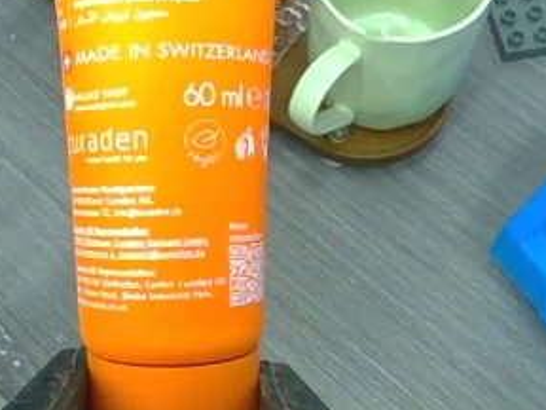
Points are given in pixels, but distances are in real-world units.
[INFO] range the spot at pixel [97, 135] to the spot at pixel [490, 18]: 44.9cm.
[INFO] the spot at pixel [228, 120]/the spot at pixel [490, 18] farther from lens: The spot at pixel [490, 18].
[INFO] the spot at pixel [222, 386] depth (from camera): 12.7cm.
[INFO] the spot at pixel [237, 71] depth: 12.3cm.
